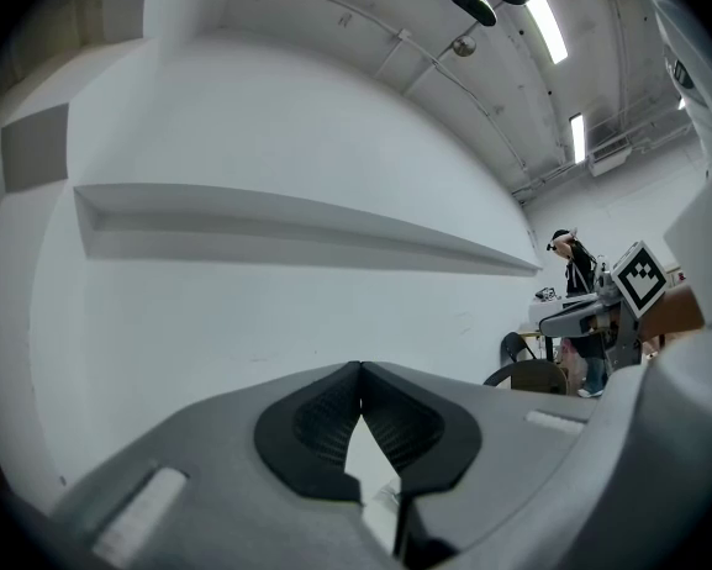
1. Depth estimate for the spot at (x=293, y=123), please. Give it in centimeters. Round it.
It's 54 centimeters away.
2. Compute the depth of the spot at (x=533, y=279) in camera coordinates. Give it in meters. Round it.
It's roughly 2.72 meters from the lens.
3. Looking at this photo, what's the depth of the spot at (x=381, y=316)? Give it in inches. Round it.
30 inches, roughly.
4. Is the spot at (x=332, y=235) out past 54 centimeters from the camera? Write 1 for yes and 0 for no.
1
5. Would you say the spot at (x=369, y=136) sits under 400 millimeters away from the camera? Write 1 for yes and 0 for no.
0
